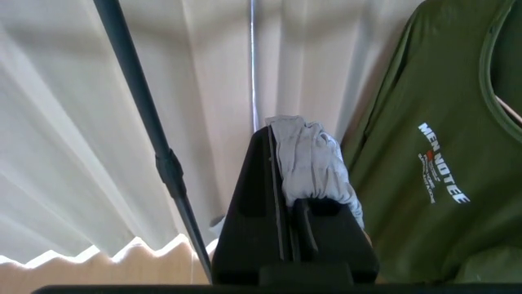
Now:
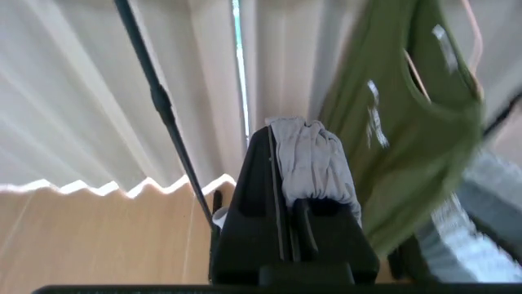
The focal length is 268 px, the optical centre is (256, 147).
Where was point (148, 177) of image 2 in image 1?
[137, 237]
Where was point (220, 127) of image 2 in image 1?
[224, 178]
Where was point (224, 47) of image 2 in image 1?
[234, 91]
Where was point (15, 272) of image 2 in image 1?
out of view
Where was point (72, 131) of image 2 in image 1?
[44, 196]
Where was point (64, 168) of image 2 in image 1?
[31, 238]
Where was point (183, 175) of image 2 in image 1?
[179, 234]
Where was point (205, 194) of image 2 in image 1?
[209, 252]
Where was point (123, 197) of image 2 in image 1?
[106, 262]
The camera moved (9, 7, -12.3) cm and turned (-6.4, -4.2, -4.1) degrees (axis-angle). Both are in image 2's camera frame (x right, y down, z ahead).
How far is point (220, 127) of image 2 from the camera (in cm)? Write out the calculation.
In image 1: (224, 178)
Lens distortion: small
With the camera's turn undone = (224, 178) rotated by (6.4, 4.2, 4.1) degrees = (243, 146)
Disparity in x = 243 - 220 = 23 px
Pixels from centre = 243 - 256 = -13 px
Depth = (focal length · move right - pixels from centre · move ahead) / disparity = (268 · 9 - (-13) · (-12.3)) / 23 = (2412 - 159.9) / 23 = 2252.1 / 23 = 97.9 cm
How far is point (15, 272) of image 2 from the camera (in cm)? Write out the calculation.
In image 1: out of view, so can't triangulate
Estimated depth ≈ 112.8 cm
